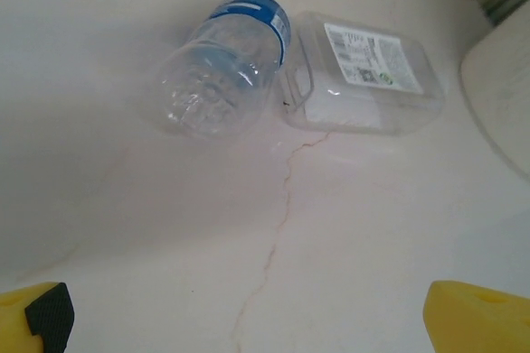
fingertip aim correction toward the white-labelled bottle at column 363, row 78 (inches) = right: 3.5 and up: 0.7
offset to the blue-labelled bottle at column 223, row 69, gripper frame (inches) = left: 0.5, up: 1.4 and forward: 5.3
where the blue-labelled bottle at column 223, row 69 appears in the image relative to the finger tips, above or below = above
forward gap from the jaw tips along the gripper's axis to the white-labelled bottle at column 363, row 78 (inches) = 8.0
